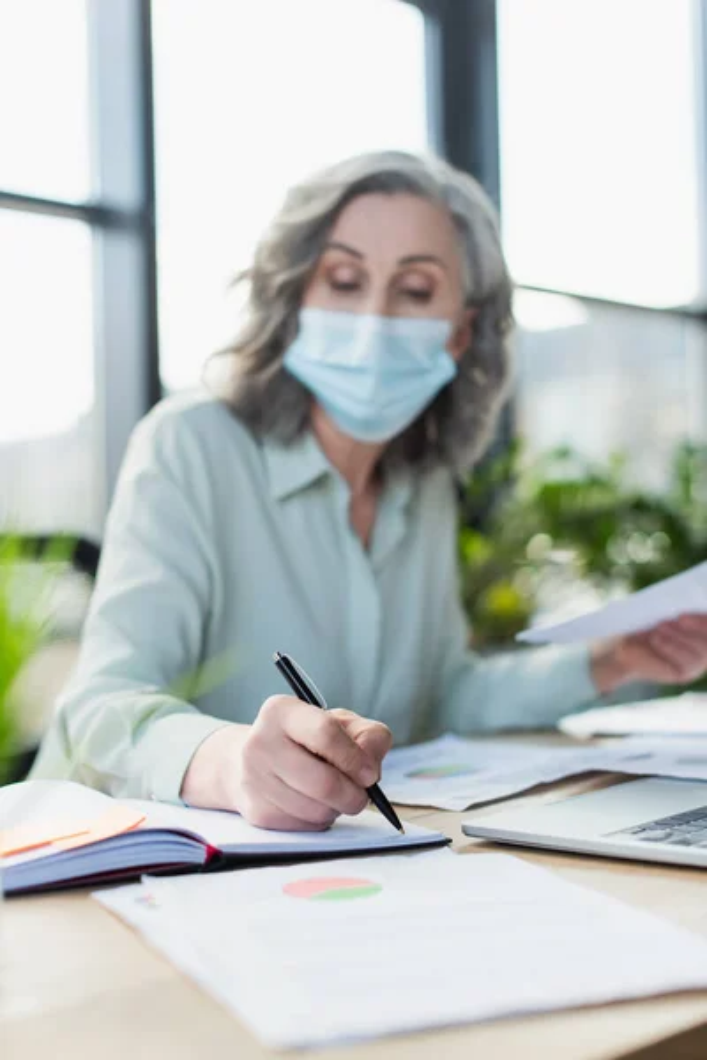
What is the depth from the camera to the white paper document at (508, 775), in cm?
118.8
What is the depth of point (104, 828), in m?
0.79
